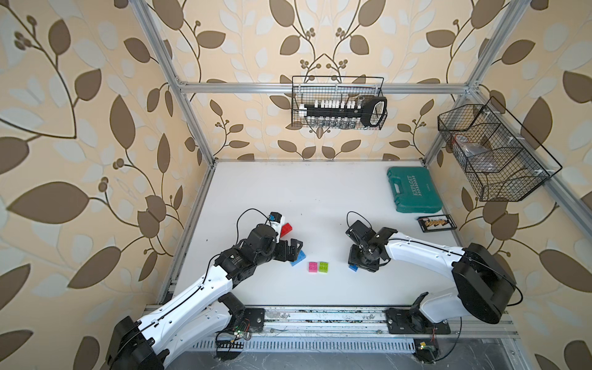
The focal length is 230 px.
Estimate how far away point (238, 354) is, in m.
0.702
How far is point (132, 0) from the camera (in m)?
0.709
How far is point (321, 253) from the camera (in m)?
0.911
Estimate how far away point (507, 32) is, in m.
0.763
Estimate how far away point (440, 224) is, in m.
0.963
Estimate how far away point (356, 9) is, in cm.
74.5
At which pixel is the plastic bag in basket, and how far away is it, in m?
(480, 158), 0.713 m
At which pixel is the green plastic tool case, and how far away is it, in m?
(414, 188), 1.044 m
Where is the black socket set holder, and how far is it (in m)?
(369, 111), 0.844 m
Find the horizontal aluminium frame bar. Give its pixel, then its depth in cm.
(179, 88), 93.4 cm
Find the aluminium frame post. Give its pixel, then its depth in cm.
(513, 13), 72.3 cm
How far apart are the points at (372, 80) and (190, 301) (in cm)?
94.9
